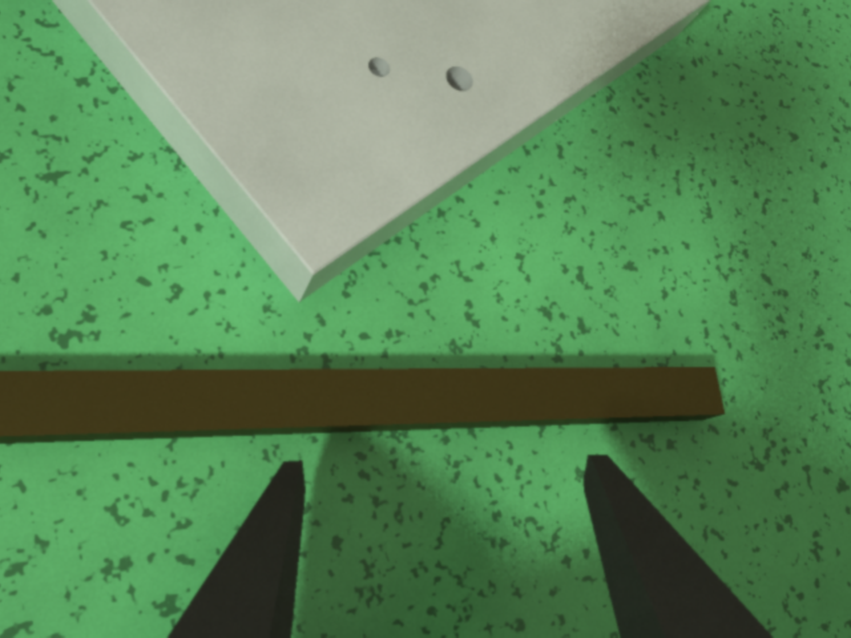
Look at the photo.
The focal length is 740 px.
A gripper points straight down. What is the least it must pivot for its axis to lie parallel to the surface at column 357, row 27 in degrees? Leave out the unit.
90
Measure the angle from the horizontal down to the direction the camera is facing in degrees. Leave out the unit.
64
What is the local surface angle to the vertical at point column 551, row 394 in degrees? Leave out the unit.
90
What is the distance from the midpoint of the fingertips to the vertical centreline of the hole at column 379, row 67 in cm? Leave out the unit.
10
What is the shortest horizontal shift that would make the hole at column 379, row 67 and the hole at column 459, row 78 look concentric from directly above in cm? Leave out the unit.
2
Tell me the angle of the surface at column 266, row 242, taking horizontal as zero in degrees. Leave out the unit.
90
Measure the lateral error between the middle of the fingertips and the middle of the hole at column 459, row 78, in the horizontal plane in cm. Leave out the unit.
10
